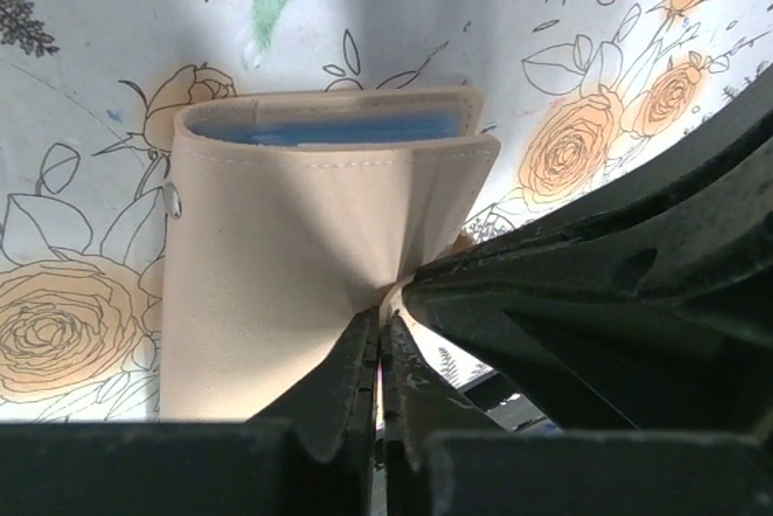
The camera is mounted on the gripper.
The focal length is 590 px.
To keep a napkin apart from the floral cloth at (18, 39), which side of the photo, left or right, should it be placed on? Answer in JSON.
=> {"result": "right"}
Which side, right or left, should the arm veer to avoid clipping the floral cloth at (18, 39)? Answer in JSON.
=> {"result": "right"}
